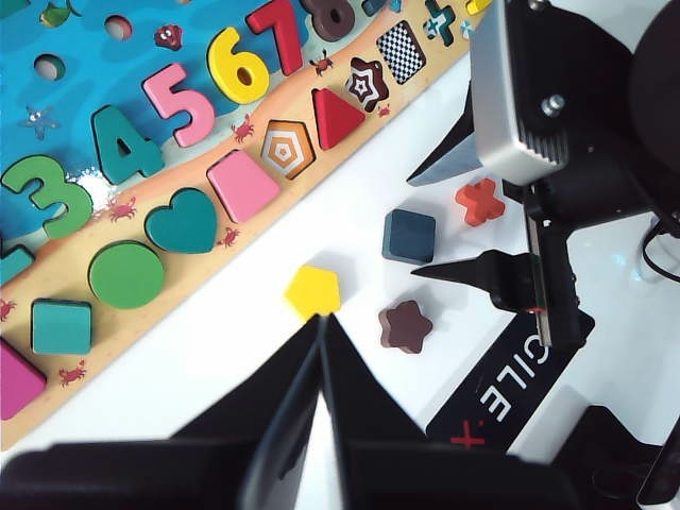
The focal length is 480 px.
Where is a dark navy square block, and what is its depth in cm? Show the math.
Pixel: (409, 231)
Endpoints: (383, 234), (433, 239)
Span in pixels = sqrt((433 - 383)**2 + (239 - 234)**2) = 50 px
Physical span ~ 3.2 cm
Depth = focal length * physical span / span in pixels = 480 * 3.2 / 50 = 30.7 cm
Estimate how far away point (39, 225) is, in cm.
22.3
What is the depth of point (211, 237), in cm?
25.8
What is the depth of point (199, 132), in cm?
25.0
